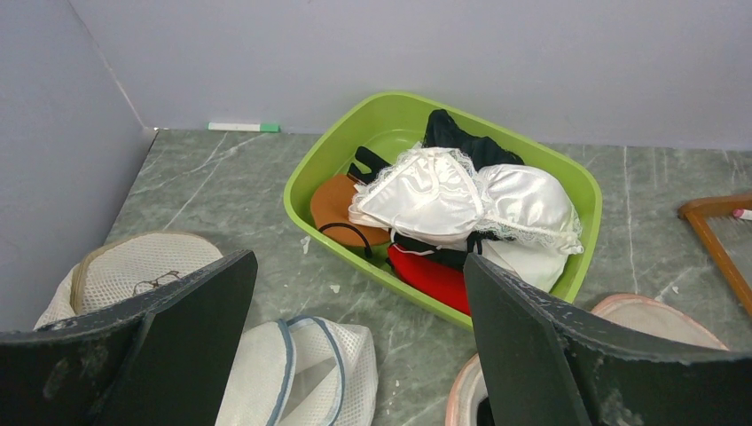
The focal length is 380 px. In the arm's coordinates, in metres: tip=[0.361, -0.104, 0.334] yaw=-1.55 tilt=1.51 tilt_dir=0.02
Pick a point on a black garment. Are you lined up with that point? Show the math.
Black garment: at (445, 135)
Where the gripper would land if lowered vertically: (365, 400)
Gap right in the image ≈ 0.099 m
Gap up in the image ≈ 0.313 m
Image right, in the arm's axes = (cos(yaw), sin(yaw)) = (cos(-1.55), sin(-1.55)) = (0.021, -1.000)
Image up, in the arm's axes = (-sin(yaw), cos(yaw)) = (1.000, 0.021)
Move = gap right × image right + gap up × image up = 0.099 × (0.021, -1.000) + 0.313 × (1.000, 0.021) = (0.315, -0.092) m
New position = tip + move = (0.361, -0.104) + (0.315, -0.092) = (0.676, -0.196) m
Length of the move = √(0.315² + (-0.092)²) = 0.328 m
Lined up (within 0.02 m)? 0.328 ≥ 0.02, so no
